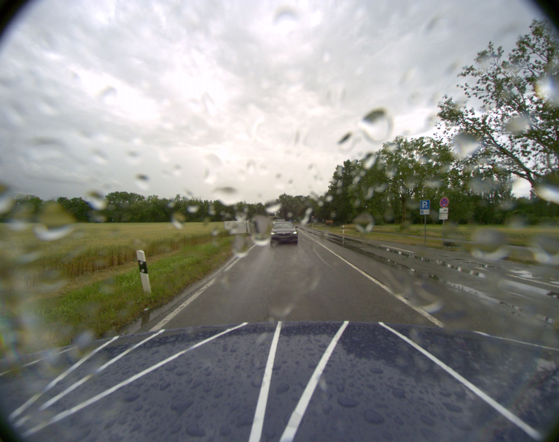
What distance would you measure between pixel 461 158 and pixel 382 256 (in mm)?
11465

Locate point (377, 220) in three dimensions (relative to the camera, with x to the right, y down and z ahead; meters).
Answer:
(39.59, -1.12, 79.88)

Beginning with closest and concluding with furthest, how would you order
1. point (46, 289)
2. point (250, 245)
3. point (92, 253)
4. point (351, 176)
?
point (46, 289)
point (92, 253)
point (250, 245)
point (351, 176)

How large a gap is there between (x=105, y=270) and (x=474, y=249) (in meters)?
18.7

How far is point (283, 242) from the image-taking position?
46.6 ft

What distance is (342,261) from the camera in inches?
298

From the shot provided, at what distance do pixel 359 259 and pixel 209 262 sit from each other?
6.07 meters

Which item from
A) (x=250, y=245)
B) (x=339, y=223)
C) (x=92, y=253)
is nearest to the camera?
(x=92, y=253)

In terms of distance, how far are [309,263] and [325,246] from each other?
486cm

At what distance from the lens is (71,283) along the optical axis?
6412mm

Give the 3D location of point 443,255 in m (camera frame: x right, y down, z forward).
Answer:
(7.81, 1.55, 9.38)

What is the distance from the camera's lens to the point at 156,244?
10907mm

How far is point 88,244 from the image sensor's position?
30.7ft

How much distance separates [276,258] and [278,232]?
4.37 metres

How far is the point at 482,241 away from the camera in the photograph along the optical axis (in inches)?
607

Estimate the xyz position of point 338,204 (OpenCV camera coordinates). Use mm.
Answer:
(13077, -4151, 44636)

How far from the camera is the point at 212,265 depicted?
7010 mm

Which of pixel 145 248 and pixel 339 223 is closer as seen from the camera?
pixel 145 248

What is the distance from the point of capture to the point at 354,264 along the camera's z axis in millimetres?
7141

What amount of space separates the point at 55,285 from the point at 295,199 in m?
73.9

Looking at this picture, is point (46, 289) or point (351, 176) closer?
point (46, 289)

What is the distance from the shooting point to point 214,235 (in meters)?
19.5

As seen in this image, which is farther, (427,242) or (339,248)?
(427,242)
